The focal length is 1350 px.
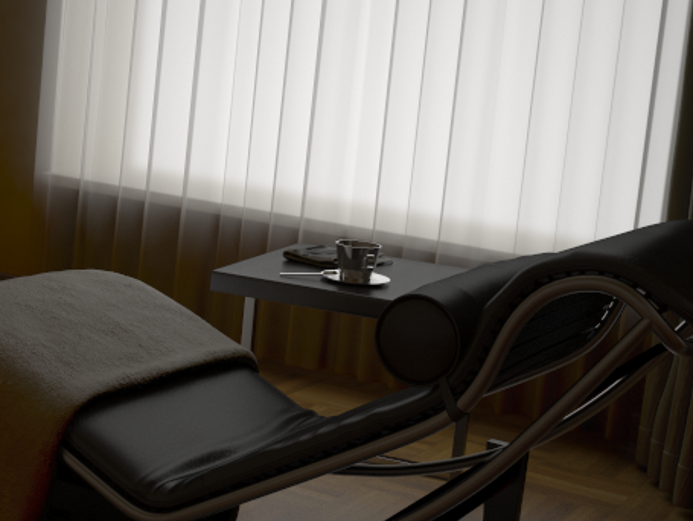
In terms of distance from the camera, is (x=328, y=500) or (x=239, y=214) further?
(x=239, y=214)

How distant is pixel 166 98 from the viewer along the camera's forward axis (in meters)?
4.18

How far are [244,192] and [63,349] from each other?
1.85 metres

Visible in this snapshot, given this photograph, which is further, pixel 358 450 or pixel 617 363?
pixel 358 450

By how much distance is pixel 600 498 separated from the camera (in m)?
3.26

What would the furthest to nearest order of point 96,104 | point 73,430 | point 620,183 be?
1. point 96,104
2. point 620,183
3. point 73,430

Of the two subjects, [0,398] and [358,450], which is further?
[0,398]

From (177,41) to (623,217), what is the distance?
58.8 inches

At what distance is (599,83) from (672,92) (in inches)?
7.9

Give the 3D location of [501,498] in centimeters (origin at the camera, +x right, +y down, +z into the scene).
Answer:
(28, 43, 244)

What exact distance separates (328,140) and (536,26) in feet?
2.30

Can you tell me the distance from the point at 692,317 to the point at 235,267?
55.1 inches

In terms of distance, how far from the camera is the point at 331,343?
13.3 ft

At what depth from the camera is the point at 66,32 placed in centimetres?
432

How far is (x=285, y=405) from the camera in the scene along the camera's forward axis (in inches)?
100

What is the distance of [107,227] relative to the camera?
4.37 meters

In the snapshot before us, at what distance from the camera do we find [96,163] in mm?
4312

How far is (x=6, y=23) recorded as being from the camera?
15.0 feet

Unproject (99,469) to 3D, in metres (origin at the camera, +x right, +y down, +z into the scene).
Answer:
(-0.39, 0.33, 2.13)

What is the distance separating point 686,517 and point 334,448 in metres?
1.54

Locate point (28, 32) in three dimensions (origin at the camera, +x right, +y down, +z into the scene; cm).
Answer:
(-109, -78, 454)

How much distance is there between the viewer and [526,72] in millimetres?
3659

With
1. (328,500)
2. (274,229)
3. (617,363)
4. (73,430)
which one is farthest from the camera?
(274,229)
